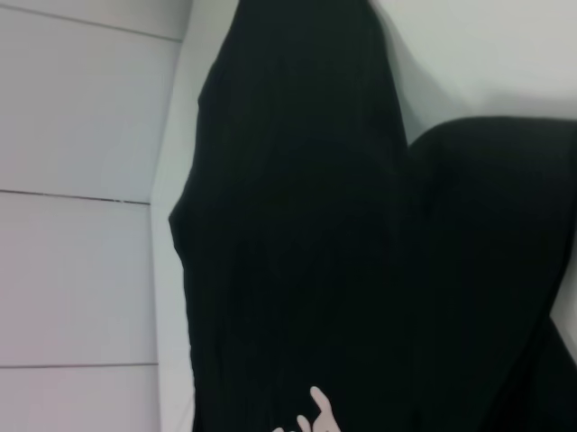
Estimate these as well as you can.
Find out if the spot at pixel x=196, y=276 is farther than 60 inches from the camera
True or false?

False.

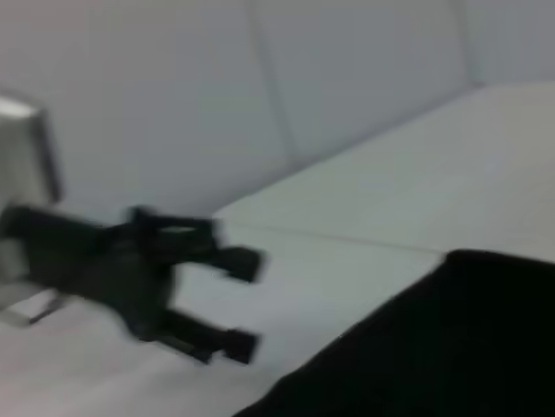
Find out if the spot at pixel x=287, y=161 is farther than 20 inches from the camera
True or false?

True.

